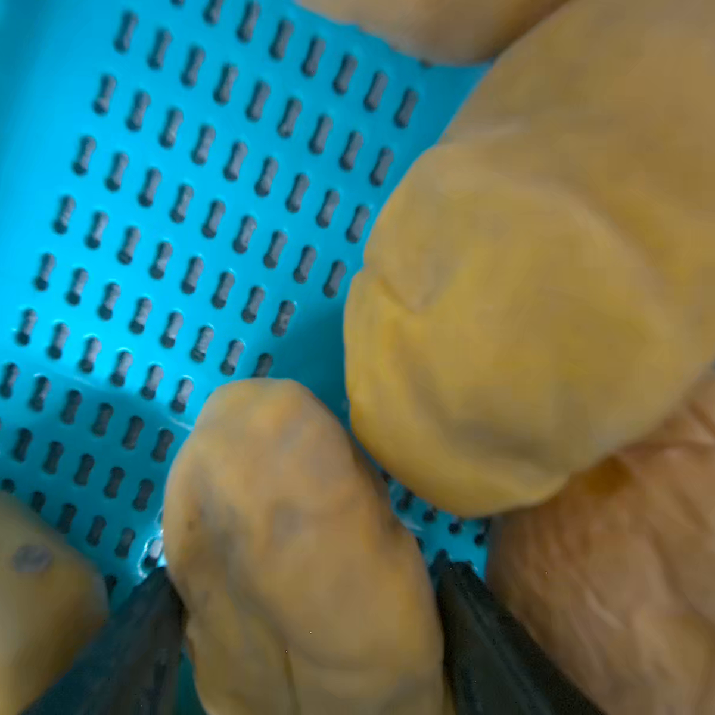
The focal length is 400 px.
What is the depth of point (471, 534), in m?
0.121
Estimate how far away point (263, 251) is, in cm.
10.7
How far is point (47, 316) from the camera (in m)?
0.106
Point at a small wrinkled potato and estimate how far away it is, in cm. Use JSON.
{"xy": [294, 496], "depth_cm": 6.7}
